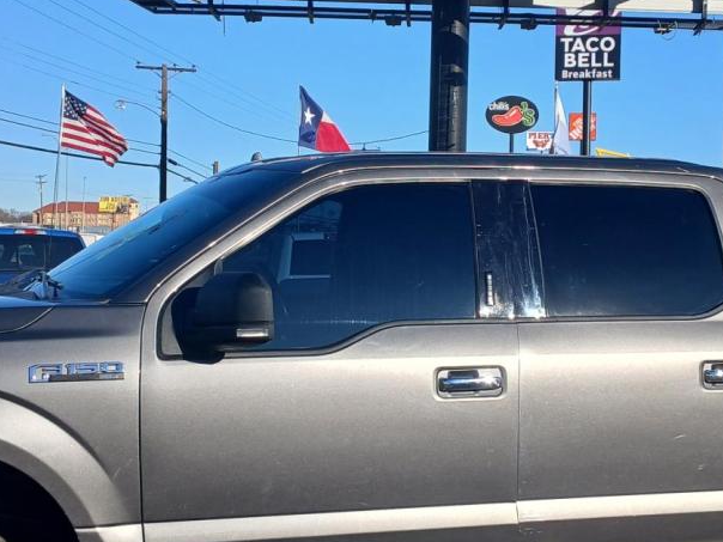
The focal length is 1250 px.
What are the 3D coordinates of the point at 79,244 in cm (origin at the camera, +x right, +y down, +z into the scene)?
(-355, -34, 1608)

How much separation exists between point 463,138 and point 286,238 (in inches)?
774

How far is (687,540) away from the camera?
455cm

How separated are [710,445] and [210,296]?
1.91 meters

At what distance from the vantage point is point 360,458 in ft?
13.8

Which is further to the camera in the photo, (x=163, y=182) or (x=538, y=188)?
(x=163, y=182)

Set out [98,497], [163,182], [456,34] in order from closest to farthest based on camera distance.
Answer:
[98,497]
[456,34]
[163,182]

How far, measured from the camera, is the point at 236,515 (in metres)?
4.12

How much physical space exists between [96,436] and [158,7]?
22.7 m

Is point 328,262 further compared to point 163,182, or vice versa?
point 163,182

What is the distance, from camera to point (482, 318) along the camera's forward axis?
4417 mm

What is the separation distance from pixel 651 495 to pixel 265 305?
160cm

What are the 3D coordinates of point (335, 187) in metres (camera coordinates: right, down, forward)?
(-0.09, -0.30, 4.49)

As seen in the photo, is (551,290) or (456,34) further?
(456,34)

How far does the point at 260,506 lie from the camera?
13.6ft

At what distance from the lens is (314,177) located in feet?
14.7

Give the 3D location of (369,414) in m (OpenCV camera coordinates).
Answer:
(0.03, 0.48, 4.20)

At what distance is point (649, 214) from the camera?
15.7 feet

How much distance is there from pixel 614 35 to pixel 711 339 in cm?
1921

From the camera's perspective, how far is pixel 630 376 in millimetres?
4450

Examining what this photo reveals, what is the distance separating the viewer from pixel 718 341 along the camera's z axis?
4586 mm

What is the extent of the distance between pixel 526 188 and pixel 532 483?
1.09 metres

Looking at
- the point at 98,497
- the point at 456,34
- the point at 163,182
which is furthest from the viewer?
the point at 163,182
